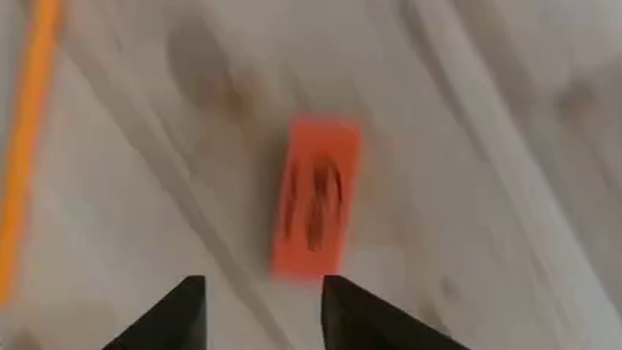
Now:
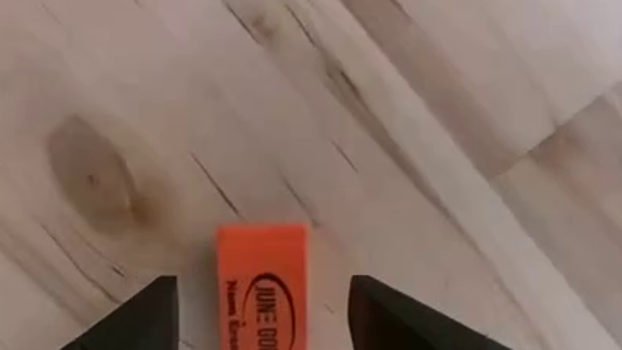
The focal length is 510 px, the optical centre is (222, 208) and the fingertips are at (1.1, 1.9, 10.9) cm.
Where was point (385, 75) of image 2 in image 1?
[446, 16]
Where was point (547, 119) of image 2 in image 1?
[569, 71]
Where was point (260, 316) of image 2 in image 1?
[313, 197]
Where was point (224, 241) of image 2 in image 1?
[295, 134]
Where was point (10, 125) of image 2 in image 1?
[143, 19]
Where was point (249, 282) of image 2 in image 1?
[309, 168]
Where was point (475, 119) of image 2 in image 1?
[510, 60]
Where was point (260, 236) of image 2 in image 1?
[323, 134]
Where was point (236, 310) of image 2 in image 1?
[295, 191]
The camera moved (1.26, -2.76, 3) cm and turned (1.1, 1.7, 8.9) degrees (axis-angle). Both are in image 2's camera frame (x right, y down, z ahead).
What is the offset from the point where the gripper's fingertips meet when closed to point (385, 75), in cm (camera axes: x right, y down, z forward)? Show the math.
Match in image 1: (446, 16)
Lens distortion: small
Without the rotation = (446, 16) rotated by (-1.1, -1.7, -8.9) degrees = (396, -1)
Shift in y = -1 - 75 = -76 px
Pixels from centre = -1 - 208 = -209 px
Depth = (focal length * move down - pixels from centre * move ahead) / shift = (510 * (-2.76) - (-209) * 3) / (-76) = (-1407.6 - (-627)) / (-76) = -780.6 / (-76) = 10.3 cm
Right of the camera = (x - centre x) * depth / focal length = (385 - 222) * 10.3 / 510 = 3.3 cm
Down from the camera = (y - centre y) * depth / focal length = (75 - 208) * 10.3 / 510 = -2.7 cm
From the fingertips = (right, down, depth) - fingertips = (3.3, -2.7, 10.3) - (1.1, 1.9, 10.9) = (2.2, -4.6, -0.6) cm
Is that point where the fingertips would close? no
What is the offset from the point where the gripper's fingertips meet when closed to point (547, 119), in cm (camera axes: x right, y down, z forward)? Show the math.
Match in image 1: (569, 71)
Lens distortion: small
Without the rotation = (569, 71) rotated by (-1.1, -1.7, -8.9) degrees = (522, 34)
Shift in y = 34 - 119 = -85 px
Pixels from centre = 34 - 208 = -174 px
Depth = (focal length * move down - pixels from centre * move ahead) / shift = (510 * (-2.76) - (-174) * 3) / (-85) = (-1407.6 - (-522)) / (-85) = -885.6 / (-85) = 10.4 cm
Right of the camera = (x - centre x) * depth / focal length = (547 - 222) * 10.4 / 510 = 6.6 cm
Down from the camera = (y - centre y) * depth / focal length = (119 - 208) * 10.4 / 510 = -1.8 cm
From the fingertips = (right, down, depth) - fingertips = (6.6, -1.8, 10.4) - (1.1, 1.9, 10.9) = (5.5, -3.7, -0.5) cm
Is that point where the fingertips would close? no
